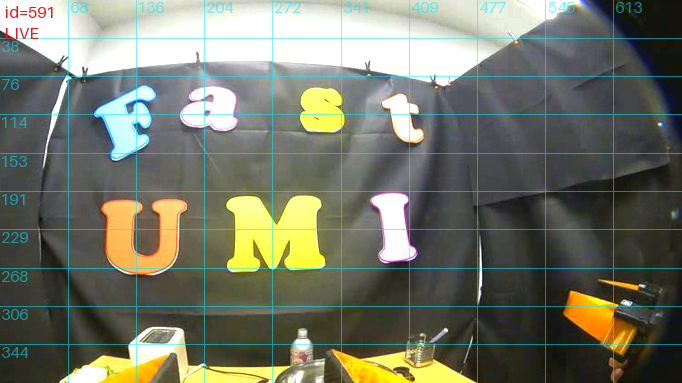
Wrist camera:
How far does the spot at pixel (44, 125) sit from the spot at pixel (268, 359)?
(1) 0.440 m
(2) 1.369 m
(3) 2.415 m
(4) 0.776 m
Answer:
2
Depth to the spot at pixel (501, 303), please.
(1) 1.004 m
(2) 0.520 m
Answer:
1
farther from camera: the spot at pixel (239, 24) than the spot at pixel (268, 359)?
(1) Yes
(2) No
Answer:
1
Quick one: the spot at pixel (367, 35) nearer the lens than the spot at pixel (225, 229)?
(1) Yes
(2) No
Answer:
2
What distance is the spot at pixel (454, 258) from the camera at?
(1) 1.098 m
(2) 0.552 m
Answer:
1
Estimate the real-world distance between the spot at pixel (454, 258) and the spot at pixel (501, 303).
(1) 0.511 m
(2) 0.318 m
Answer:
2
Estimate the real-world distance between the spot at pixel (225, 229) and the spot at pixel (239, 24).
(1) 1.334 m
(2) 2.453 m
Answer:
1
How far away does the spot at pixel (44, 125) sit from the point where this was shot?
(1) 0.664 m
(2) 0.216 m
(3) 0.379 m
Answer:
1
